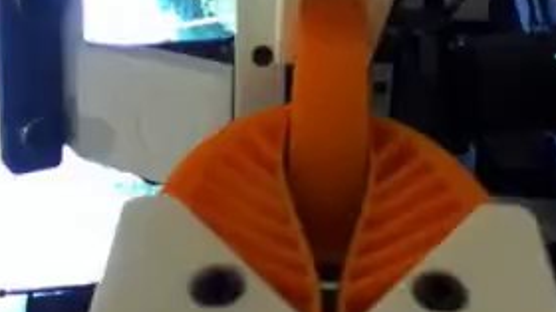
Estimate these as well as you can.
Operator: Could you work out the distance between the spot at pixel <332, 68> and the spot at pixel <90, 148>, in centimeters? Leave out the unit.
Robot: 22.3
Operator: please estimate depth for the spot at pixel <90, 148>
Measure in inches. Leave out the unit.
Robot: 13.8
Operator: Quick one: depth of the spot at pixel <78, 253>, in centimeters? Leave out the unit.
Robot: 223.4
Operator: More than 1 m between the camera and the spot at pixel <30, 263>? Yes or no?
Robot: yes
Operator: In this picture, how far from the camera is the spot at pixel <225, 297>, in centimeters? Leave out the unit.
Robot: 12.1
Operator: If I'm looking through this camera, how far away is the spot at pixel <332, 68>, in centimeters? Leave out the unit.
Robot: 15.1
